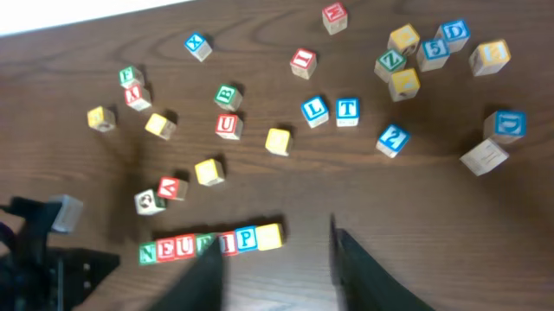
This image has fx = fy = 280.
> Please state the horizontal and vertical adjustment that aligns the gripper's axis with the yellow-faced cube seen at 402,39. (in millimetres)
180 millimetres to the right, then 55 millimetres up.
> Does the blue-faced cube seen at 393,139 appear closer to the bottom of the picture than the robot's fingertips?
No.
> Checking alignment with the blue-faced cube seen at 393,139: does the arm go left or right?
Right.
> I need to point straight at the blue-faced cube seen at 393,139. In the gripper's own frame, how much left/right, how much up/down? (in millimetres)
153 millimetres to the right, then 63 millimetres down.
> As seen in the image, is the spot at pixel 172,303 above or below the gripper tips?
Below.
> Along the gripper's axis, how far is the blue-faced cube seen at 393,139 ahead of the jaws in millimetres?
269 millimetres.
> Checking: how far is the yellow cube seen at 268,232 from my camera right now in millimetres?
371 millimetres.
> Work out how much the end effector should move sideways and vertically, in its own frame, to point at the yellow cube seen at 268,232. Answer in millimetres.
9 millimetres to the left, then 178 millimetres down.
